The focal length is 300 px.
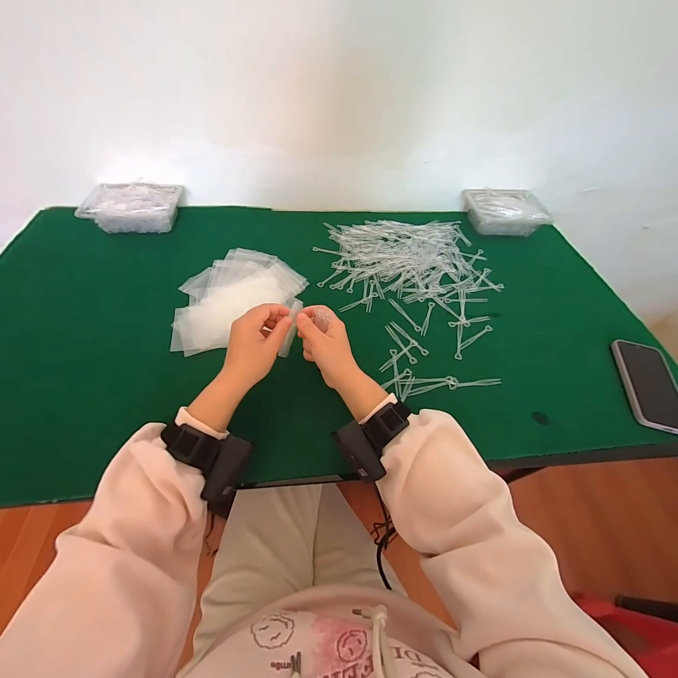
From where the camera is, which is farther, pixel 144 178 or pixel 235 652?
pixel 144 178

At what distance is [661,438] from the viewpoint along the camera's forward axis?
43.2 centimetres

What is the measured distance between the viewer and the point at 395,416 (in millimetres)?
361

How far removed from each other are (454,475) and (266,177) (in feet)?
2.284

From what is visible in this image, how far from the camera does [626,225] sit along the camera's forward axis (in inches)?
34.12

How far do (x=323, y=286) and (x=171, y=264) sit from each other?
39.3cm

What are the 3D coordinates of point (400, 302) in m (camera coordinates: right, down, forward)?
(0.116, -0.068, 0.566)

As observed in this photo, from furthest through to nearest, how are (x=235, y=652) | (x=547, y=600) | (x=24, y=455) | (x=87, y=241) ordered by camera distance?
(x=87, y=241)
(x=24, y=455)
(x=235, y=652)
(x=547, y=600)

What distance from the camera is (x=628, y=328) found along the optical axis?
21.27 inches

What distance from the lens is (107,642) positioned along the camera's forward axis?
0.722ft

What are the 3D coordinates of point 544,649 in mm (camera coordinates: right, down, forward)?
(145, 219, 212)

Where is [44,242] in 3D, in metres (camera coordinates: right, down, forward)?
(-0.567, -0.185, 0.579)

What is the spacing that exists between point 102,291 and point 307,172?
0.499 meters

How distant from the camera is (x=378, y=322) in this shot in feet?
1.754

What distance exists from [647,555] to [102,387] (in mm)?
1585

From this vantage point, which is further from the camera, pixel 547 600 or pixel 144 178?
pixel 144 178

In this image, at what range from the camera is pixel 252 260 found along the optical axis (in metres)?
0.593

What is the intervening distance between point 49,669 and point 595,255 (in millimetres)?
1347

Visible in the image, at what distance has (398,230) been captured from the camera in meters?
0.695

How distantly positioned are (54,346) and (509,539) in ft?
2.402

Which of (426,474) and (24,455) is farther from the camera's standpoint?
(24,455)

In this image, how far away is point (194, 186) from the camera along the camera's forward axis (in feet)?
2.238

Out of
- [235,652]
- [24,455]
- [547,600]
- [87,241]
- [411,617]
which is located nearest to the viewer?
[547,600]
